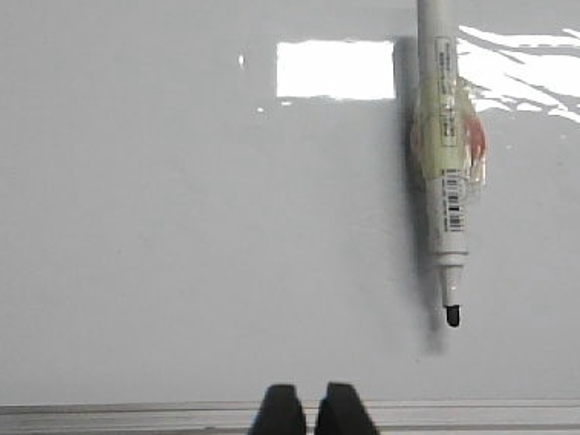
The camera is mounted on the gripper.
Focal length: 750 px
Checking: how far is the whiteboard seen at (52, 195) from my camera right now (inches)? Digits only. 11.4
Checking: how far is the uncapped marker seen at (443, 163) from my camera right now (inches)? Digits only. 11.2
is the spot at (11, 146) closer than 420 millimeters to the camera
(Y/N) Y
